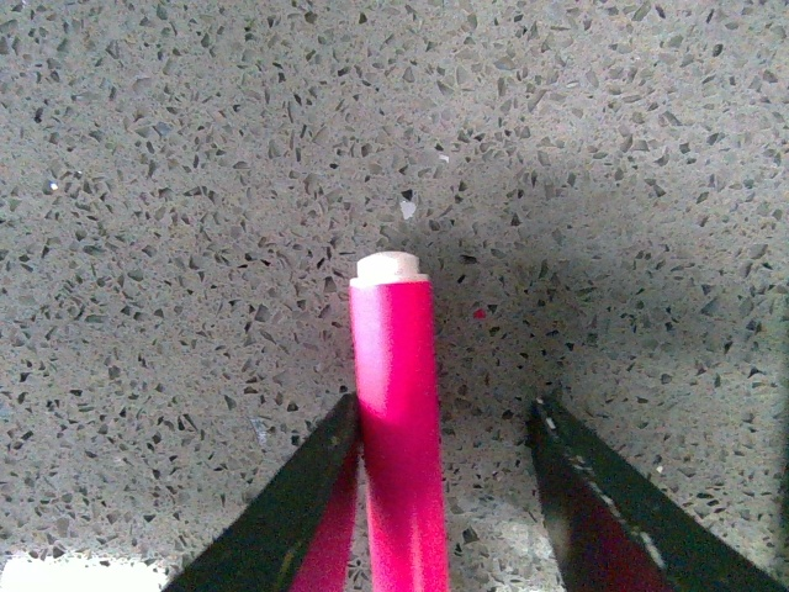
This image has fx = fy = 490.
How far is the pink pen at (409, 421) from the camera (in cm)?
8.4
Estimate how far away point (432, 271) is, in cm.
9.9
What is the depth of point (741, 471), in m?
0.098
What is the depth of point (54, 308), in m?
0.103
